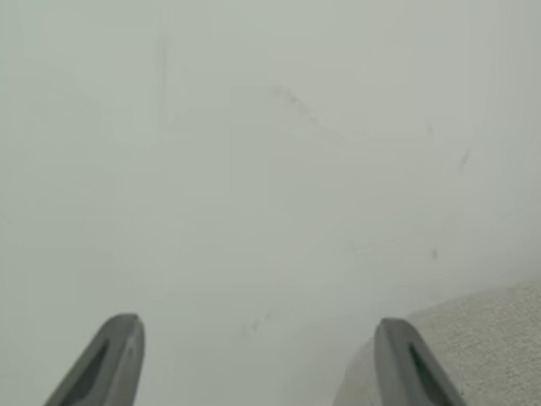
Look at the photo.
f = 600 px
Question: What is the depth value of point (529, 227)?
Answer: Approx. 61.0 centimeters

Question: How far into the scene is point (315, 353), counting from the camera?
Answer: Approx. 63.6 centimeters

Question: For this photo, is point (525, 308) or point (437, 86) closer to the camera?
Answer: Point (525, 308)

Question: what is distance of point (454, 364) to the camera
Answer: Approx. 30.3 centimeters

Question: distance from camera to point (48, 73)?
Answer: Approx. 52.5 centimeters

